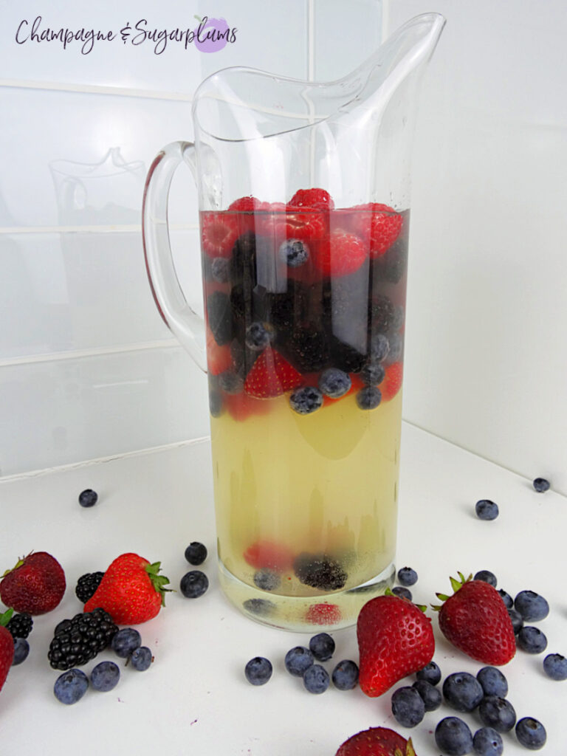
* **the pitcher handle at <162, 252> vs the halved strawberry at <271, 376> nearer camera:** The halved strawberry.
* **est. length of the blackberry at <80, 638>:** 0.04 meters.
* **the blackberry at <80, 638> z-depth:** 0.41 meters.
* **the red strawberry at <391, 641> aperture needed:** 0.04 meters.
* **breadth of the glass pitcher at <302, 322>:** 0.11 meters.
